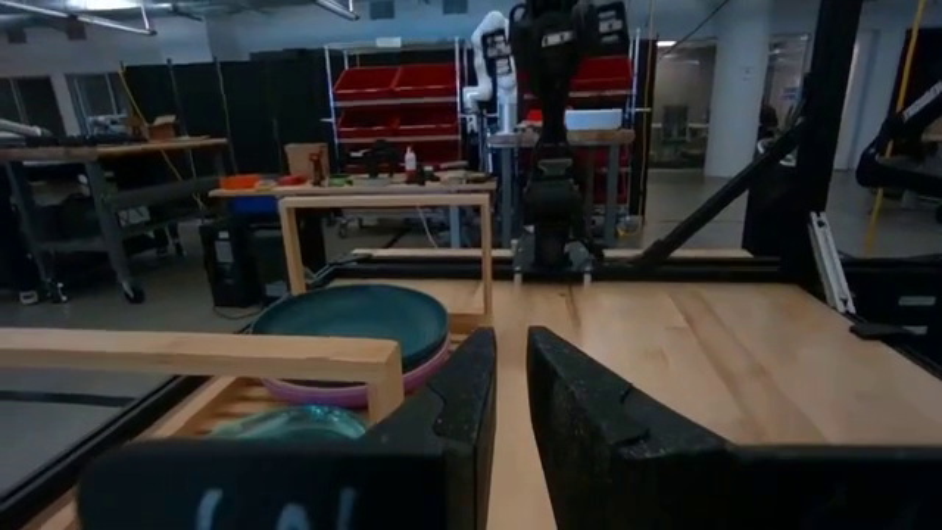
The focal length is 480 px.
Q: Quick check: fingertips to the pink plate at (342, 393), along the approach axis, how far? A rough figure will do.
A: 10 inches.
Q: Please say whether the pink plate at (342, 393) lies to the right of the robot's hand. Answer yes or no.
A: No.
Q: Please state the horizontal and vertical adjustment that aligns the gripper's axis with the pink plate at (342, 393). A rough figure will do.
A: 5 inches to the left, 7 inches down.
